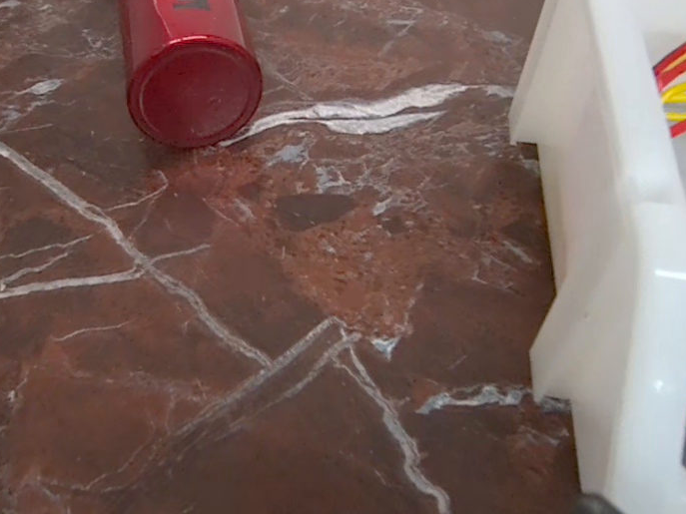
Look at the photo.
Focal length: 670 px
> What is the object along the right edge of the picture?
It is a white plastic bin.
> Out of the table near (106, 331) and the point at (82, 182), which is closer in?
the table near (106, 331)
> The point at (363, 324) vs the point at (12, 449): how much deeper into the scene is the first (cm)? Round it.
about 3 cm
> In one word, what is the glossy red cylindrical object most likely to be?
Can
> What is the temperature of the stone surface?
The temperature of the surface cannot be determined from the photo.
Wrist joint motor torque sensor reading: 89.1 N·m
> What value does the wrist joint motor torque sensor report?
89.1 N·m
